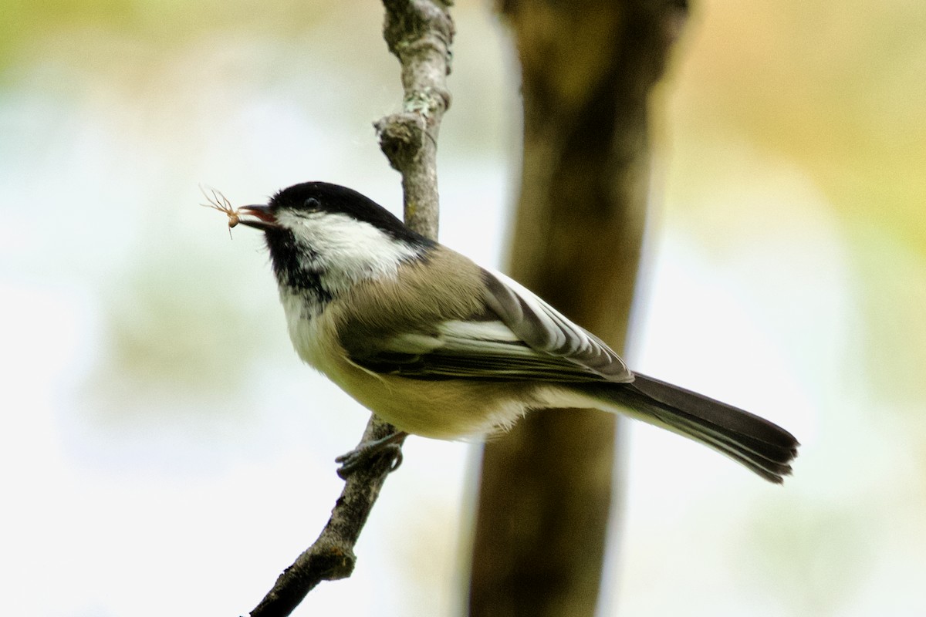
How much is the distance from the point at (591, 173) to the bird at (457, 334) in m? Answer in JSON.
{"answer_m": 0.060}

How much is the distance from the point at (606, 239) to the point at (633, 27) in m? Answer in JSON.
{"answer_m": 0.037}

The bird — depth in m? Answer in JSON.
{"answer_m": 0.261}

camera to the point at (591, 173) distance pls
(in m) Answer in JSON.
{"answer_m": 0.213}

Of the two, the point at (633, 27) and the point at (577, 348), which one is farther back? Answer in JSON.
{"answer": "point at (577, 348)"}

